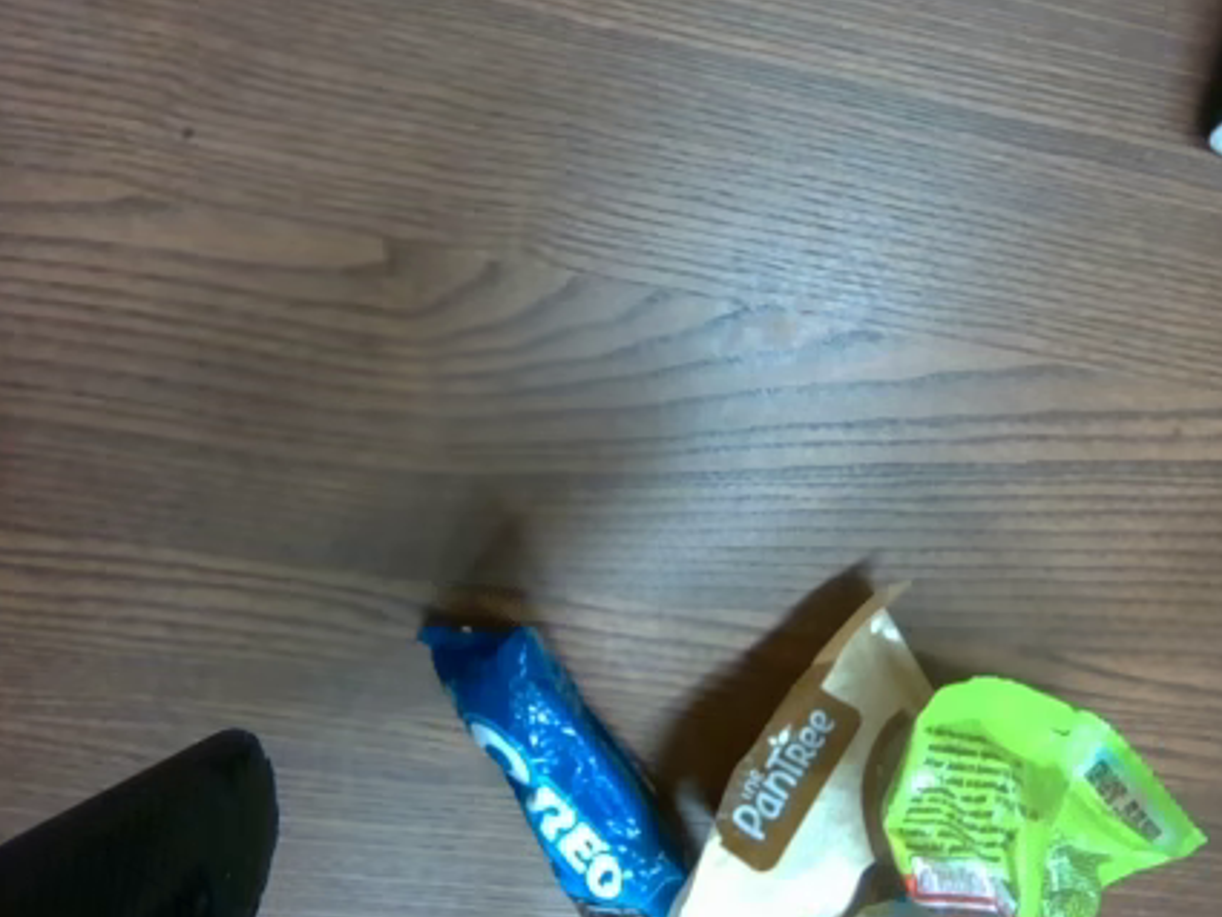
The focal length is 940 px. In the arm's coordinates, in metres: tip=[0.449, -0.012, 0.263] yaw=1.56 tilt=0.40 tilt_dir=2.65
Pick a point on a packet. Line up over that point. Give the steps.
Packet: pixel (582, 789)
Going straight down, the gripper lands at: (616, 473)
Gap right in the image: about -0.015 m
Gap up in the image: about -0.107 m
Image right, in the arm's axes = (cos(yaw), sin(yaw)) = (cos(1.56), sin(1.56)) = (0.011, 1.000)
Image up, in the arm's axes = (-sin(yaw), cos(yaw)) = (-1.000, 0.011)
Move = gap right * image right + gap up * image up = -0.015 * (0.011, 1.000) + (-0.107) * (-1.000, 0.011) = (0.107, -0.016) m
Goal = tip + move = (0.449, -0.012) + (0.107, -0.016) = (0.556, -0.028) m
Length of the move = sqrt(0.107^2 + (-0.016)^2) = 0.108 m
Lined up already (within 0.02 m)? 0.108 >= 0.02, so no
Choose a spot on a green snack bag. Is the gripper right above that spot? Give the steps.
Green snack bag: pixel (1027, 803)
Going straight down, the gripper lands at: (616, 473)
Gap right in the image: about 0.131 m
Gap up in the image: about -0.102 m
Image right, in the arm's axes = (cos(yaw), sin(yaw)) = (cos(1.56), sin(1.56)) = (0.011, 1.000)
Image up, in the arm's axes = (-sin(yaw), cos(yaw)) = (-1.000, 0.011)
Move = gap right * image right + gap up * image up = 0.131 * (0.011, 1.000) + (-0.102) * (-1.000, 0.011) = (0.103, 0.130) m
Goal = tip + move = (0.449, -0.012) + (0.103, 0.130) = (0.552, 0.118) m
Length of the move = sqrt(0.103^2 + 0.130^2) = 0.166 m
Lined up (within 0.02 m)? 0.166 >= 0.02, so no
